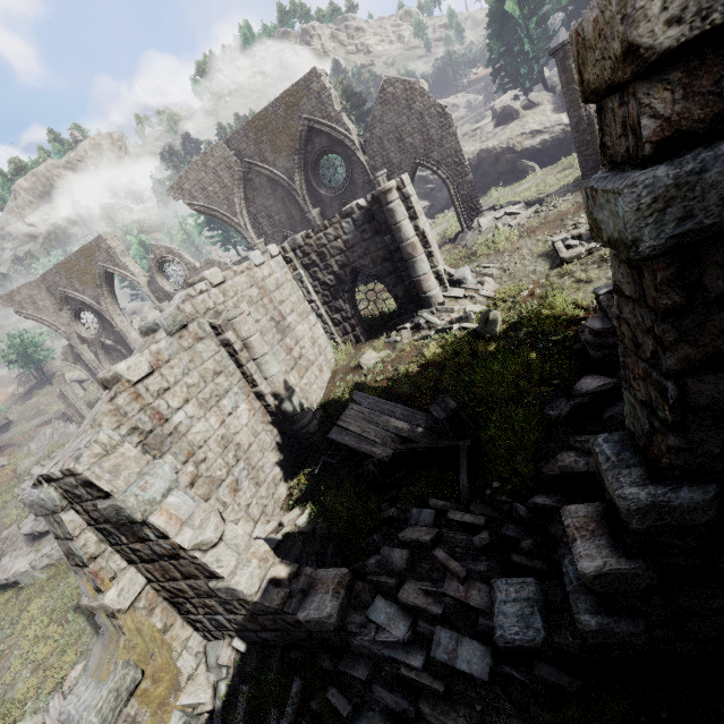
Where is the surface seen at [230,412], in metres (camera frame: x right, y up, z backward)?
(-3.26, -1.26, -9.01)

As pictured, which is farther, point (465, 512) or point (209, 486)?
point (209, 486)

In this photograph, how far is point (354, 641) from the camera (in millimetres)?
5472

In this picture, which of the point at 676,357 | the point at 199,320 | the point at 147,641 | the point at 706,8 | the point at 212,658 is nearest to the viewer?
the point at 706,8

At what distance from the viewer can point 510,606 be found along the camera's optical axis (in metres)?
4.85

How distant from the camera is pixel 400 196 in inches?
445

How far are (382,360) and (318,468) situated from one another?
4.73 metres

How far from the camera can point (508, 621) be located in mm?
4720

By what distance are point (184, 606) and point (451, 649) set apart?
15.2ft

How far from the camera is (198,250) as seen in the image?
213ft

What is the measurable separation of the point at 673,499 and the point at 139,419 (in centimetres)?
789

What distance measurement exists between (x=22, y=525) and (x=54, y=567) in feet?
15.6

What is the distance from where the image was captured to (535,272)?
11.7 meters

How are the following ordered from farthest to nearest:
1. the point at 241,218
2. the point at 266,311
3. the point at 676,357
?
the point at 241,218, the point at 266,311, the point at 676,357

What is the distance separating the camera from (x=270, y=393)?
33.1 ft

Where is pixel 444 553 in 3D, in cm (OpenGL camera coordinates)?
(131, -302, -574)

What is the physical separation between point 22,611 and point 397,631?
14404mm

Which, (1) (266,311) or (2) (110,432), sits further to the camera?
(1) (266,311)

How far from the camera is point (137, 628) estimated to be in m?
5.96

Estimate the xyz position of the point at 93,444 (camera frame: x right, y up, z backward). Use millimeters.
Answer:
(-3976, -1220, -5382)

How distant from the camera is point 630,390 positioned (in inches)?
125

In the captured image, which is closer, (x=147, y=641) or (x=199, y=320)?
(x=147, y=641)

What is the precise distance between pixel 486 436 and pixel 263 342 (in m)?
6.18
